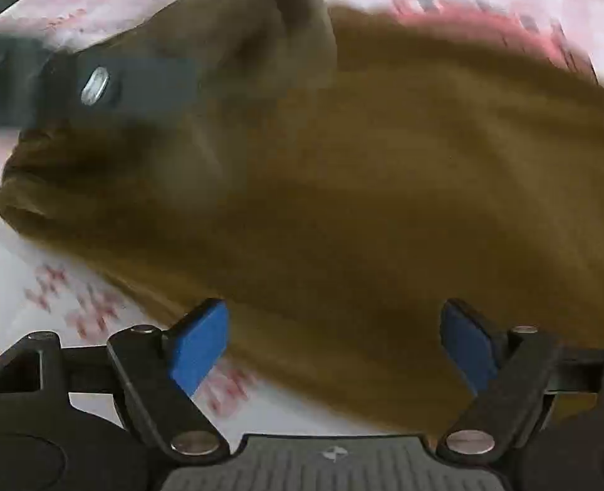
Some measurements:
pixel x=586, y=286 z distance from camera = 175 millimetres
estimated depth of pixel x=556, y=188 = 202 millimetres
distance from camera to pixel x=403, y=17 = 331 millimetres
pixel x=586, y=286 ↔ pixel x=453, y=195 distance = 73 millimetres
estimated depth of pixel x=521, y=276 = 182 millimetres
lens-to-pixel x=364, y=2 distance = 352 millimetres
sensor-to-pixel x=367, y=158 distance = 219 millimetres
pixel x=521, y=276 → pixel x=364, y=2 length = 278 millimetres
